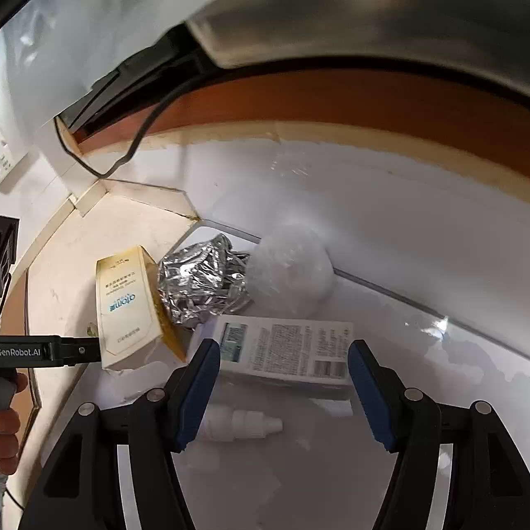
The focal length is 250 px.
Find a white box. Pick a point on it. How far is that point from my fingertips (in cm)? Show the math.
Where the fingertips would meet: at (285, 351), depth ≈ 12.9 cm
White box: at (285, 351), depth ≈ 15.0 cm
Forward = object depth - fingertip depth = 15.0 - 12.9 = 2.1 cm
Right of the fingertips ≈ 0.0 cm
Down from the fingertips ≈ 0.6 cm
Total distance = sqrt(forward^2 + right^2 + down^2) = sqrt(2.1^2 + 0.0^2 + 0.6^2) = 2.2 cm
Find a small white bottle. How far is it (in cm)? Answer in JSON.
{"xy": [239, 425], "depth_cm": 14.9}
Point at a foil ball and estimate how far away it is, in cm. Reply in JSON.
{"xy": [202, 285], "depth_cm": 19.0}
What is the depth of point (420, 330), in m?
0.172
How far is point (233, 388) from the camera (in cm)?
17.8
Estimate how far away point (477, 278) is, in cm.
12.8
